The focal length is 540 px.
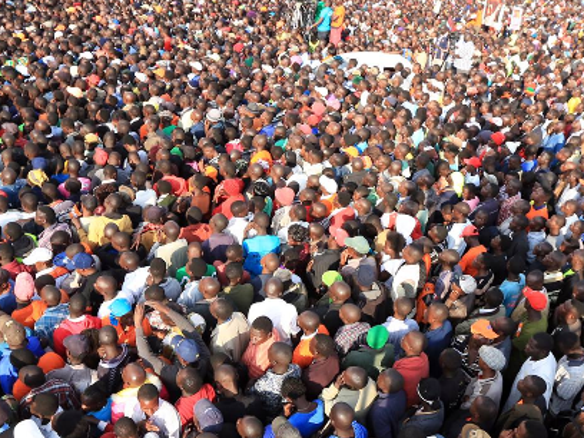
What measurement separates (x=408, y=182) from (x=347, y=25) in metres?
13.8

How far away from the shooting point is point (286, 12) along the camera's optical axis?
17784 mm

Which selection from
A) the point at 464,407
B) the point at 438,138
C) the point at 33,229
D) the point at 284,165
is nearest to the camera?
the point at 464,407

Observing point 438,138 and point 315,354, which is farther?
point 438,138

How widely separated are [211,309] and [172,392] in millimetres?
694

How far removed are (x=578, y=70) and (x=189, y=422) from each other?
40.0 feet

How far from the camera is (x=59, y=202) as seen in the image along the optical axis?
19.6 ft

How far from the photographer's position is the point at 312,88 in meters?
10.4

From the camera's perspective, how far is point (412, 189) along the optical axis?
6177 millimetres

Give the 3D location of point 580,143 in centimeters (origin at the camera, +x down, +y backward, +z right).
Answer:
(-114, -800, 438)

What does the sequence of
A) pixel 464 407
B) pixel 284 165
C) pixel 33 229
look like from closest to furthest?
pixel 464 407
pixel 33 229
pixel 284 165

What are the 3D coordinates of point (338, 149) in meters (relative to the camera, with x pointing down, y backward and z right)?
(-0.96, -7.48, 0.66)

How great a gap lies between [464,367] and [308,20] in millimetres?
15064

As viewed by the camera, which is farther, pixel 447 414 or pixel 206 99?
pixel 206 99

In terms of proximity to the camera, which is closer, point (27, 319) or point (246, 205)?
point (27, 319)

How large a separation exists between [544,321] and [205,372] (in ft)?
9.59

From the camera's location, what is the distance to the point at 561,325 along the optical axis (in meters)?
4.57

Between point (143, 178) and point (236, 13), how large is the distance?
1292cm

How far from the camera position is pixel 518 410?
3.64m

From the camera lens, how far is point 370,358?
4.03 meters

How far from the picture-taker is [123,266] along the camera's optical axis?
192 inches

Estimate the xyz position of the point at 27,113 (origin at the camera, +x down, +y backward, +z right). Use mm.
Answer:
(-1542, -8116, -3845)

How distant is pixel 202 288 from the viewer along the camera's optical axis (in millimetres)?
4406
